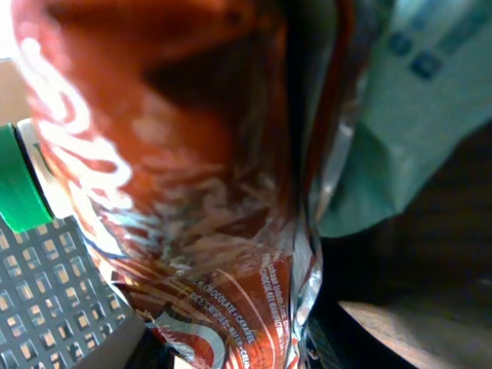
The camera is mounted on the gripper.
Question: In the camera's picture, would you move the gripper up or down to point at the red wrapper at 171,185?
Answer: up

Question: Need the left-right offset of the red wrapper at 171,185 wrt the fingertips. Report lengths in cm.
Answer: 0.9cm to the left

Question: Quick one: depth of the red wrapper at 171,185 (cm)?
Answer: ~5.5cm

